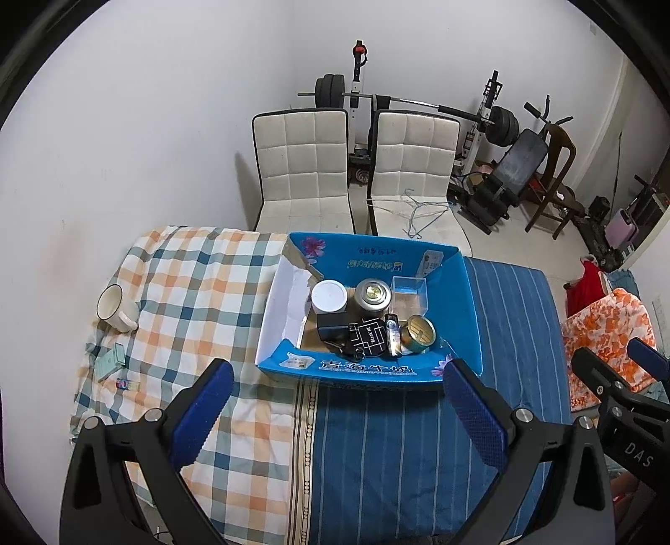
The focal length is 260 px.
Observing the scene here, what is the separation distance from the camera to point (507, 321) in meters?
0.493

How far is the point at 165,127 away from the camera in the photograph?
54.2cm

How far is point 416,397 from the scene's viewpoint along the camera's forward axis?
41.7 cm

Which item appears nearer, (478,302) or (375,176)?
(478,302)

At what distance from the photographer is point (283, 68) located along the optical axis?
1.229 m

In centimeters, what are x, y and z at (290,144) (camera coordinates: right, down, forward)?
(-19.5, -59.2, 95.6)

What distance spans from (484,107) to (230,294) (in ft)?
6.697

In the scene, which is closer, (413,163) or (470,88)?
(413,163)

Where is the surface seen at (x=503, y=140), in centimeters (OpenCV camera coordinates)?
(122.2, -106.1, 136.1)

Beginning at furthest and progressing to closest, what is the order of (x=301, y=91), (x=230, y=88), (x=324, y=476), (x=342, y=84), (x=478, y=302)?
(x=301, y=91) → (x=342, y=84) → (x=230, y=88) → (x=478, y=302) → (x=324, y=476)

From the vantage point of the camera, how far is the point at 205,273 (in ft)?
1.783

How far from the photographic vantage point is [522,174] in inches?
54.64

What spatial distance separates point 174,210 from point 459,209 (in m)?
1.869

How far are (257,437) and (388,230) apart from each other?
0.892 meters

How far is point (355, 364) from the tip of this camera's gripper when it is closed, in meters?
0.298

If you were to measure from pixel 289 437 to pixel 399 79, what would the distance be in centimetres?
221.4

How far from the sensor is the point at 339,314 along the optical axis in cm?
43.4

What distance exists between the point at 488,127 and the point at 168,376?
223.6 centimetres

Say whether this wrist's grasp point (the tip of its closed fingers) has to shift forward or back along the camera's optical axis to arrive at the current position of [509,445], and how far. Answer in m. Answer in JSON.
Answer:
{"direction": "back", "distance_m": 0.075}

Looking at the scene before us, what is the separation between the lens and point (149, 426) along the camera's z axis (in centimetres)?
5.7

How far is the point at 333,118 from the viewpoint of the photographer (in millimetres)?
877

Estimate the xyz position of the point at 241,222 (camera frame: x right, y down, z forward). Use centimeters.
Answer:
(-50.9, -33.5, 127.5)

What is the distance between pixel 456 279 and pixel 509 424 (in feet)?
1.367

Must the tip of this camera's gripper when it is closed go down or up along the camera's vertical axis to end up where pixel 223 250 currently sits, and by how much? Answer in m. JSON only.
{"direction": "up", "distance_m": 0.118}

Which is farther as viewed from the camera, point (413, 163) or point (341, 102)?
point (341, 102)

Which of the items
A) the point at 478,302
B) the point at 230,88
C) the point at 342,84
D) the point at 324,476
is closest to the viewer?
the point at 324,476

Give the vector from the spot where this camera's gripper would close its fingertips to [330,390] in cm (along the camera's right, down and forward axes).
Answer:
(-1.1, 14.9, 29.3)
